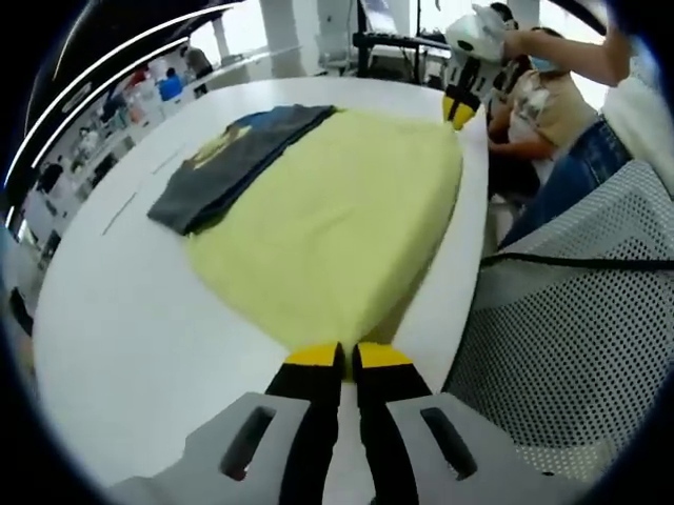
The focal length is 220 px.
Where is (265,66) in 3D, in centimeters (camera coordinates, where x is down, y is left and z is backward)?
(-237.6, 105.1, -204.3)

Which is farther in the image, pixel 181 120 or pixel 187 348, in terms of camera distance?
pixel 181 120

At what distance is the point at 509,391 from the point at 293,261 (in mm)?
193

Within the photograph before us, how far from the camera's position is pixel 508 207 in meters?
1.000

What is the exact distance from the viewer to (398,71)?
1.567m

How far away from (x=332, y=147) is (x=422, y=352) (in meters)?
0.260

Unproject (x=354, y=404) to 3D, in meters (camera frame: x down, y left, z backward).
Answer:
(0.102, -0.005, -0.121)

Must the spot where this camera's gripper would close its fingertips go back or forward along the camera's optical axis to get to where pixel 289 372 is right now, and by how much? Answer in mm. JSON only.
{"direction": "back", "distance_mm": 43}

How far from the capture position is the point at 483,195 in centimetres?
21.6

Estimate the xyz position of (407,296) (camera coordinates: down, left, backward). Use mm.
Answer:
(36, -46, -161)

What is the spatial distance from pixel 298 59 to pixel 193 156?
3.715 metres

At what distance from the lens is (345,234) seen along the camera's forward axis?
0.187 meters

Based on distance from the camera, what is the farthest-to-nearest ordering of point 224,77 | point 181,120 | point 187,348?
1. point 224,77
2. point 181,120
3. point 187,348

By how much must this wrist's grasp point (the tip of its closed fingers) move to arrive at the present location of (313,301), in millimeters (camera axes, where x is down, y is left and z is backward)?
(-12, 21, -33)

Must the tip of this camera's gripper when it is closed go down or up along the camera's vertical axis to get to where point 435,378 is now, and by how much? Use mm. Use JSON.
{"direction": "down", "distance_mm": 38}

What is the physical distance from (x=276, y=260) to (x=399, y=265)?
0.333 ft

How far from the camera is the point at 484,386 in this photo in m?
0.112

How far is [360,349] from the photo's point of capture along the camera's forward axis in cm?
10.4

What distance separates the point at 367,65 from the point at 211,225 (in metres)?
0.812

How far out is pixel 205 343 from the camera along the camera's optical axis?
0.151 meters

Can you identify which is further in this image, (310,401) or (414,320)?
(414,320)

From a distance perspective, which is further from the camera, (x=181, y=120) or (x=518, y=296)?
(x=181, y=120)

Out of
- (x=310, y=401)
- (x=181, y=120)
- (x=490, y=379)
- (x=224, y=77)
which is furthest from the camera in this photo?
(x=224, y=77)

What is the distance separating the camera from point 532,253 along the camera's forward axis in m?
0.122

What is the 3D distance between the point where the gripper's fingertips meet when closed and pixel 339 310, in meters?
0.020

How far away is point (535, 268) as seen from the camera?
0.117 m

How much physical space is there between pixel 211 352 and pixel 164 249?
0.149m
